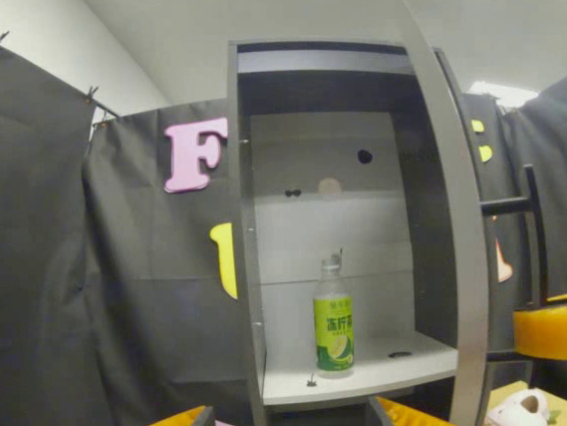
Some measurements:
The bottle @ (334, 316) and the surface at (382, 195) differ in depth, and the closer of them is the bottle @ (334, 316).
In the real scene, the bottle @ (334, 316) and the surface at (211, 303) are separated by 766 millimetres, point to point.
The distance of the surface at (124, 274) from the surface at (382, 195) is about 1034 millimetres.
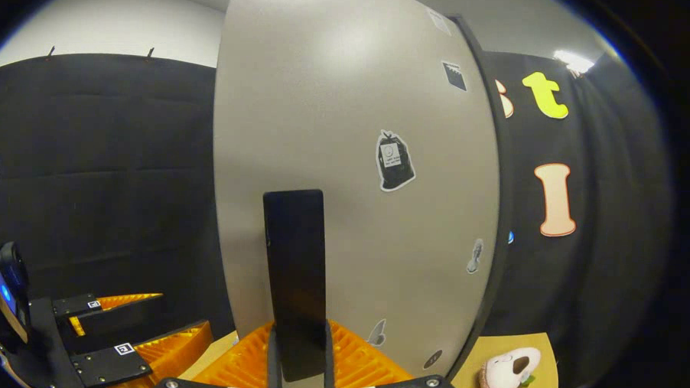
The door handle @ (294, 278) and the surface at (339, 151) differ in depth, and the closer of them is the door handle @ (294, 278).
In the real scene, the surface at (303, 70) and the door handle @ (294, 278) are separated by 153 millimetres, point to point.
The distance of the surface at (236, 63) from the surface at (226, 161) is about 81 millimetres.
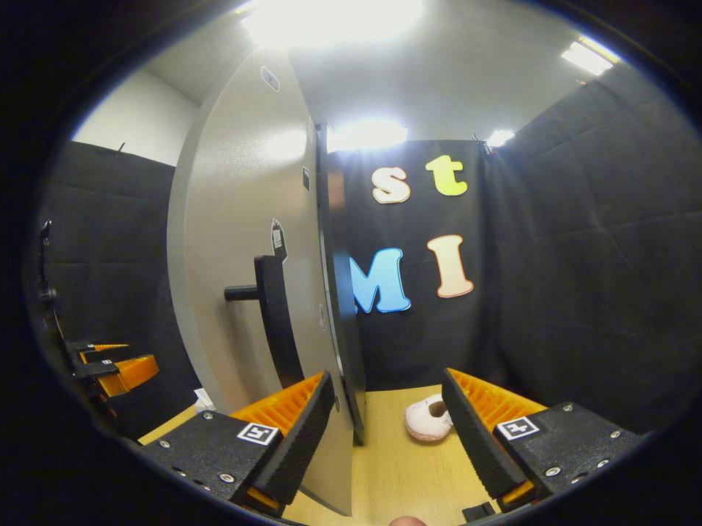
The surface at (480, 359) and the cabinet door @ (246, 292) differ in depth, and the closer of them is the cabinet door @ (246, 292).
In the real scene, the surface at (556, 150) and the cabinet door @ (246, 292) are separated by 999 millimetres, point to point.
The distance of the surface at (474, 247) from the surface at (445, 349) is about 510 millimetres.
